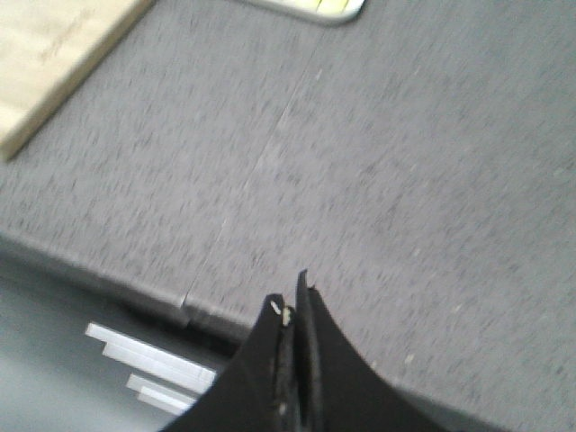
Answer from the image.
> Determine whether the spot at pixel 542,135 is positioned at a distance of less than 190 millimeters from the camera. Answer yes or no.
No
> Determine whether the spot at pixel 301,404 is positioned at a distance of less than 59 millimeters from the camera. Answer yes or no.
No
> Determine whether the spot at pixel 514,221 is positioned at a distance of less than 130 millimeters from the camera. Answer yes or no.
No
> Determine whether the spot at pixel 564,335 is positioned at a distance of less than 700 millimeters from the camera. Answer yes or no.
Yes
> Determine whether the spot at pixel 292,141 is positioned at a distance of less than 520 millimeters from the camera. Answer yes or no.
Yes
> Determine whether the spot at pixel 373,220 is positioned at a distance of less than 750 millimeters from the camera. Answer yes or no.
Yes
